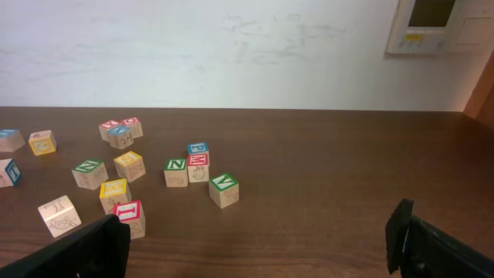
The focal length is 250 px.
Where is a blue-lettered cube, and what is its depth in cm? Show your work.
Position in the image: (12, 141)
Endpoints: (12, 129), (12, 151)
Apparent size = 151 - 129 = 22 px
Real size ≈ 4.0 cm
Distance from the camera = focal length × real size / apparent size = 250 × 4.0 / 22 = 45.5 cm
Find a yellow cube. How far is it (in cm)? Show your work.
Position in the image: (42, 139)
Endpoints: (39, 132), (45, 153)
Apparent size = √((45 - 39)² + (153 - 132)²) = 22 px
Real size ≈ 3.9 cm
Distance from the camera = focal length × real size / apparent size = 250 × 3.9 / 22 = 44.3 cm
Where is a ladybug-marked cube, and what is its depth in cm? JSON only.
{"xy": [89, 173], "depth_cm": 34.7}
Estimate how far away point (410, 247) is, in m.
0.08
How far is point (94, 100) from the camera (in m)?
0.62
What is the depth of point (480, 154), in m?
0.47
